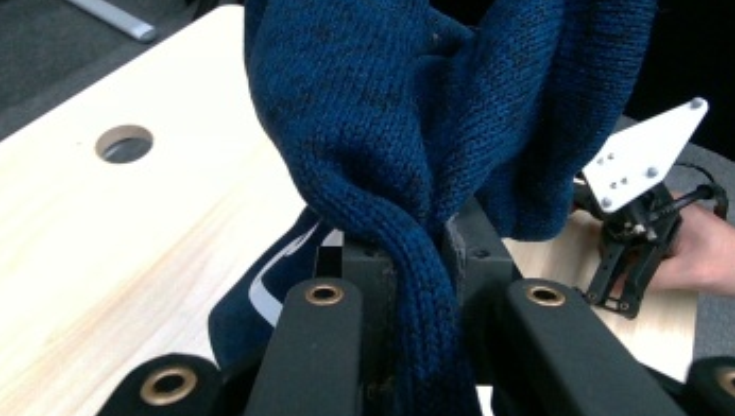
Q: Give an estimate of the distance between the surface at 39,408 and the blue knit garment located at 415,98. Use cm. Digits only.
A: 33
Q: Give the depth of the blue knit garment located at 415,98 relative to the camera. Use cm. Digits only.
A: 9
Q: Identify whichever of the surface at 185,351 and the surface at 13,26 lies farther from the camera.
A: surface at 13,26
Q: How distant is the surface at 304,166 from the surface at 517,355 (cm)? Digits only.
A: 5
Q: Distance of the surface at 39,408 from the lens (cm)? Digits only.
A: 29
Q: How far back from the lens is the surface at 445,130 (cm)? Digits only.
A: 9
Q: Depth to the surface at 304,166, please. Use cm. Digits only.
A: 9
